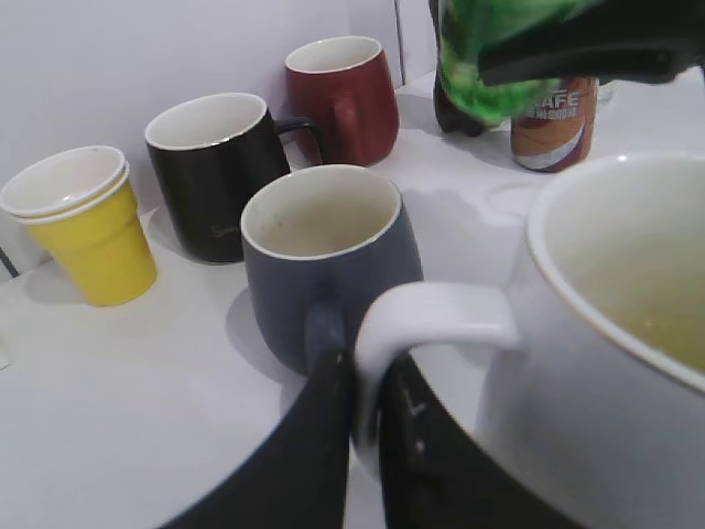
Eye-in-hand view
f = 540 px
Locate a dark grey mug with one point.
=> [329, 258]
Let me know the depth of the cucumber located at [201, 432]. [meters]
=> Not in view
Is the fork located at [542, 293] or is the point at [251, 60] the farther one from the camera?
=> No fork visible
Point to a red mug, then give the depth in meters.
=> [340, 99], 0.402 m
